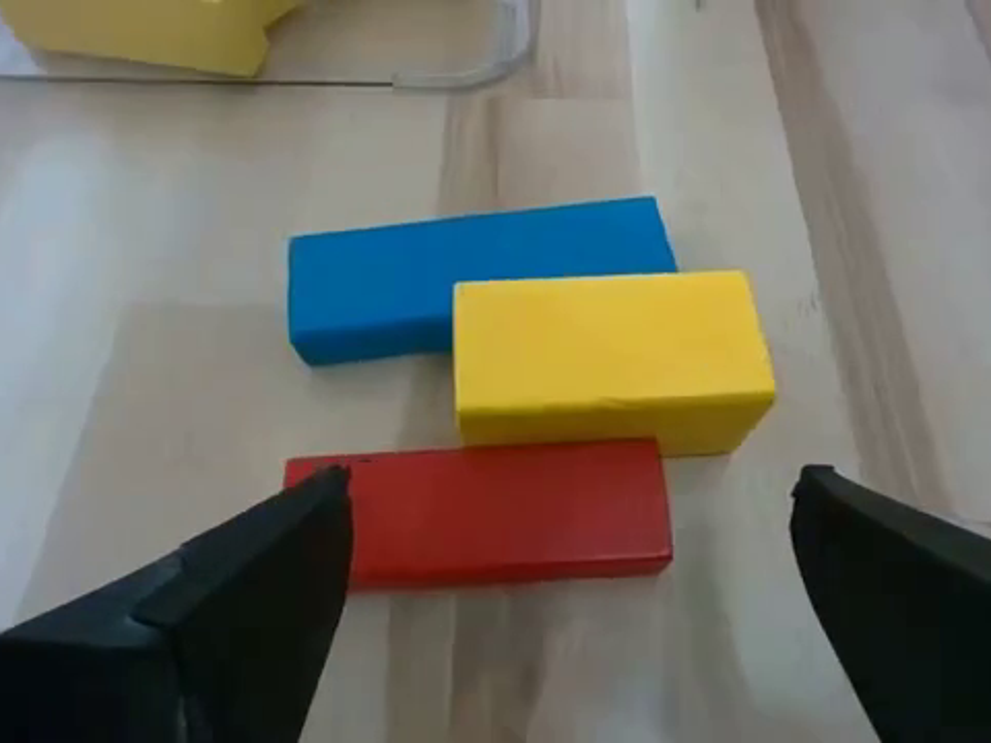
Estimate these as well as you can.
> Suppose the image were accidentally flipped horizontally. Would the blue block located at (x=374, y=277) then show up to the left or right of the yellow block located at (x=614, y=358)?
right
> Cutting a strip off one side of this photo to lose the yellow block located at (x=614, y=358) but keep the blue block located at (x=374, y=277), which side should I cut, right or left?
right
